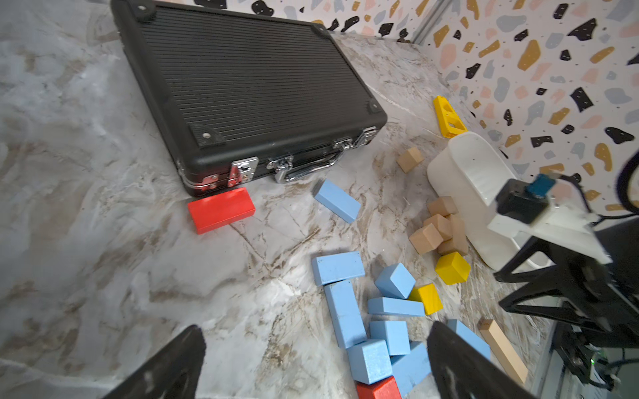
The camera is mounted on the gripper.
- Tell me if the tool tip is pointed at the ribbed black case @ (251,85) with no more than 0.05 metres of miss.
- No.
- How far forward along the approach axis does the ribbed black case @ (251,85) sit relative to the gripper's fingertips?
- Estimated 22.4 centimetres.
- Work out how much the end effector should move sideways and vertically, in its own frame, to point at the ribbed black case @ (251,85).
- Go 7.3 centimetres to the left and 8.9 centimetres up.
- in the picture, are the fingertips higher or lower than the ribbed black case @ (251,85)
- In the picture, the fingertips appear lower than the ribbed black case @ (251,85).
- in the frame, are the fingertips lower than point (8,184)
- Yes.
